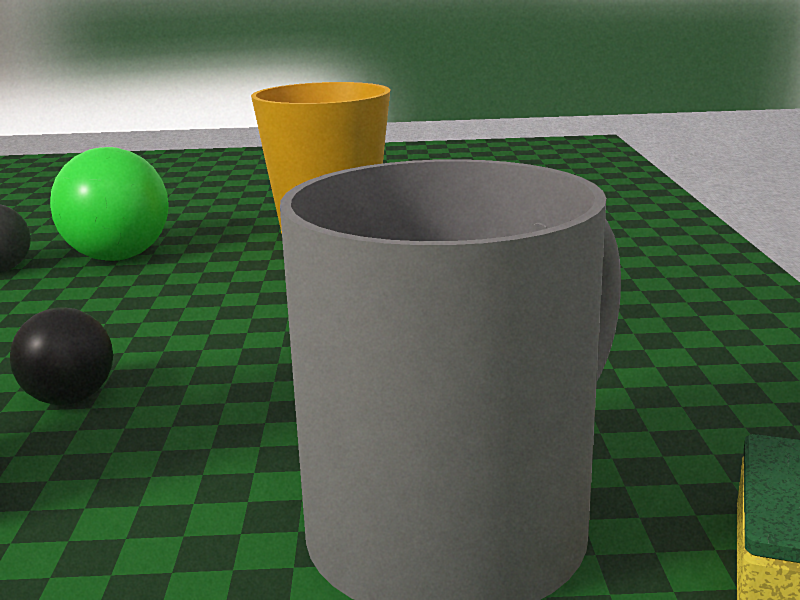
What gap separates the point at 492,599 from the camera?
0.257 m

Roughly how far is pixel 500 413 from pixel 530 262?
4.0 centimetres

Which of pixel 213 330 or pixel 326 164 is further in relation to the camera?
pixel 326 164

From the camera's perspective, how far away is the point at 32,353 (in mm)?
364

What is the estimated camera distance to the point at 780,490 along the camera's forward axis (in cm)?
26.4

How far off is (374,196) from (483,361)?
0.289 feet

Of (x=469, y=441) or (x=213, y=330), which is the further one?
(x=213, y=330)

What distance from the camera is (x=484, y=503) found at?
0.245m

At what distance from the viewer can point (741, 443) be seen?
341 mm

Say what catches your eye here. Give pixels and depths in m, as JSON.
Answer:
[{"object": "mug", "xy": [448, 373], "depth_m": 0.230}]

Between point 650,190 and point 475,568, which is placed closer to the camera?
point 475,568

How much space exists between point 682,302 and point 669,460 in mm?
158

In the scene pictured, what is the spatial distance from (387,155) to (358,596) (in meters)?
0.582

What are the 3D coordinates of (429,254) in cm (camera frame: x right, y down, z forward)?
(0.7, -1.1, 21.9)

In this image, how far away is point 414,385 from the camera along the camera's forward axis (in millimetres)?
232

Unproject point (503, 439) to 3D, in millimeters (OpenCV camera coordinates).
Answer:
(27, 36, 239)

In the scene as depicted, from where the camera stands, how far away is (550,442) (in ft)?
0.812

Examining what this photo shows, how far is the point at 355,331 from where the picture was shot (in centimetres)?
23.3
